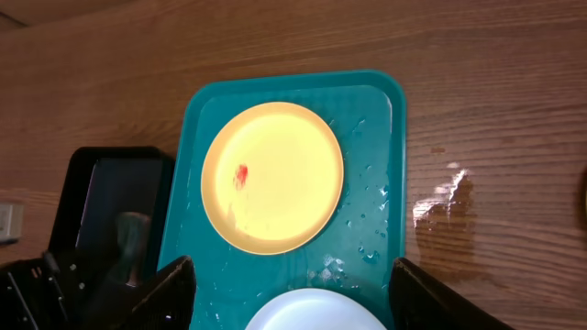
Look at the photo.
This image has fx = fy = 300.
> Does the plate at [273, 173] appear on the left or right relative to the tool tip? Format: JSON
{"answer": "left"}
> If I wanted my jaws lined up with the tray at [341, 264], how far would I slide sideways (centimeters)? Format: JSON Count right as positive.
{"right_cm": 5.4}
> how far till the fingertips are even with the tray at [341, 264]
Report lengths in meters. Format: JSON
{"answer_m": 0.179}
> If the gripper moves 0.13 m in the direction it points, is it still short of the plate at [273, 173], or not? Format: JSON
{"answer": true}
